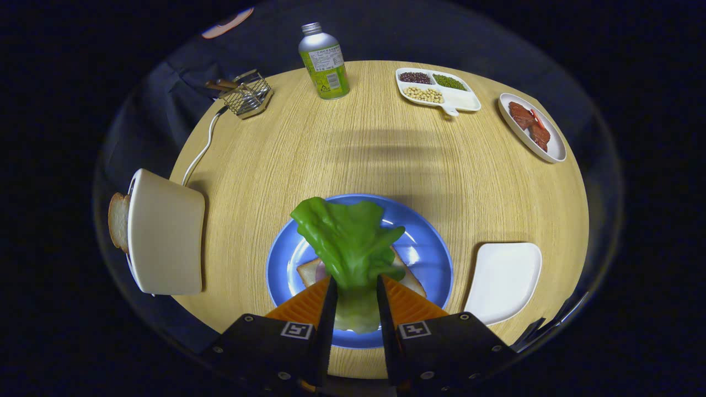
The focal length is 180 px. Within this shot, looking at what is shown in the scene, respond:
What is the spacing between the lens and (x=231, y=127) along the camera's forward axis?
30.9cm

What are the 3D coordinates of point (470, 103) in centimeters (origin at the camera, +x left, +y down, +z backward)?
(-21.6, -22.3, -24.0)

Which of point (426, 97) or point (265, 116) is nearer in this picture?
point (426, 97)

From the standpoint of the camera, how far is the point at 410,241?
19.0 centimetres

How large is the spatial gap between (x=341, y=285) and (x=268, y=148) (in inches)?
10.56

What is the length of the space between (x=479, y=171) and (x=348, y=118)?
221 mm

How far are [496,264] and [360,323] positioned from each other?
18.3cm

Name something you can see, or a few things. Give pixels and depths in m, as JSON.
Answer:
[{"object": "round blue plate", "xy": [431, 248], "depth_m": 0.179}]

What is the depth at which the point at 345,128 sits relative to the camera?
25.7 cm

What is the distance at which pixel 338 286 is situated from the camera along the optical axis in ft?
0.434

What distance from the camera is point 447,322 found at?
62 millimetres

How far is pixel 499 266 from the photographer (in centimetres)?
16.8

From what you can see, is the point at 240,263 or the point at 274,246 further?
the point at 240,263

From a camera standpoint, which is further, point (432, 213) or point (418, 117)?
point (418, 117)

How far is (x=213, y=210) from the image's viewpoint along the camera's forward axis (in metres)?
0.254

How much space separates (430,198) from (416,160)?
0.209 ft

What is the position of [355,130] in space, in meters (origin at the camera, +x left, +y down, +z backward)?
(0.003, -0.131, -0.253)

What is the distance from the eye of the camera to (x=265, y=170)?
25.5cm
